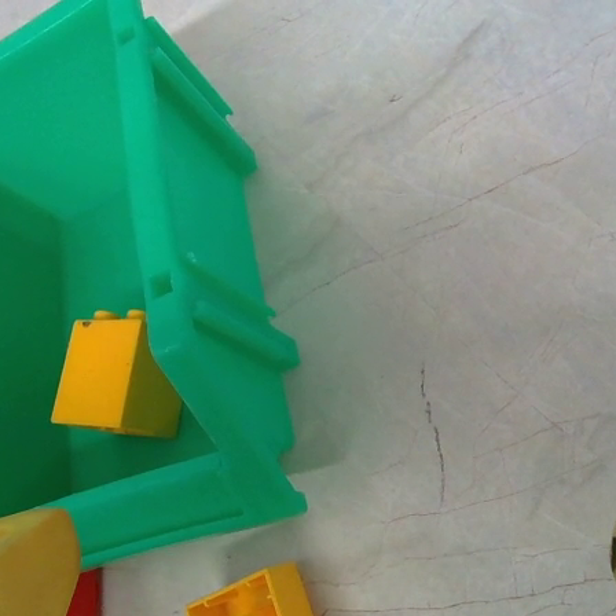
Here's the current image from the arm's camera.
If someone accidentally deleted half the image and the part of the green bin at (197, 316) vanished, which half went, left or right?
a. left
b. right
a. left
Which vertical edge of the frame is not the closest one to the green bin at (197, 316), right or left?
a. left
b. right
b. right
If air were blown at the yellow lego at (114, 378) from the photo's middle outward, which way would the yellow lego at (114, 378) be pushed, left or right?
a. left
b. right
a. left
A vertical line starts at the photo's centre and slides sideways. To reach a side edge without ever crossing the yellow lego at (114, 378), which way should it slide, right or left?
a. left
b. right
b. right
